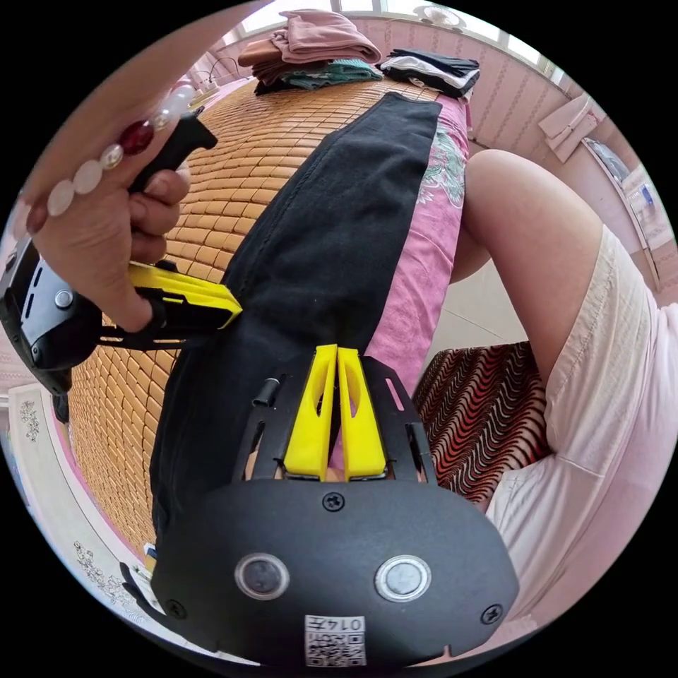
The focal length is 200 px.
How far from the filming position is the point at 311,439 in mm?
69

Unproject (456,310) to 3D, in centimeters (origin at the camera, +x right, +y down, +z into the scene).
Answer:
(45.7, -14.0, 70.0)

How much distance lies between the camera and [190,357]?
17.0 cm

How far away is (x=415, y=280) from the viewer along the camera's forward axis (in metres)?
0.18

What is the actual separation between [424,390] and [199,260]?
2.007 feet

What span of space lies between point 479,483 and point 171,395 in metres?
0.41

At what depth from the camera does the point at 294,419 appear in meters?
0.07

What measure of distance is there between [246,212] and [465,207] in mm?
305

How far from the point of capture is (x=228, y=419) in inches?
6.38

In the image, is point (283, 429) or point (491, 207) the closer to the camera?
point (283, 429)

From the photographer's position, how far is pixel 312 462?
61mm

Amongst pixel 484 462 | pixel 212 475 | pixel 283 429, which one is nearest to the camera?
pixel 283 429

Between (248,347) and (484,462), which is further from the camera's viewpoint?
(484,462)

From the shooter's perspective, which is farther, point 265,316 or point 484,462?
point 484,462

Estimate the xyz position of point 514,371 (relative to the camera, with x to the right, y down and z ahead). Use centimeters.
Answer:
(26.6, 3.9, 23.3)

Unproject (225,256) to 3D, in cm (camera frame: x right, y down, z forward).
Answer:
(-13.4, -10.5, 19.5)

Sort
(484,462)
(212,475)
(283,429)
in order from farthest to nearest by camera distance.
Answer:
(484,462), (212,475), (283,429)

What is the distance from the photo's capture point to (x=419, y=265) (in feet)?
0.59

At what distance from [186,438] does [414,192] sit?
37.9 cm

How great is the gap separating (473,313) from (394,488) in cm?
84.8

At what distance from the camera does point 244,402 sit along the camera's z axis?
6.37 inches

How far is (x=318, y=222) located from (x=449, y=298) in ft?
2.32

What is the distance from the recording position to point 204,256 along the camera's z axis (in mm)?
198
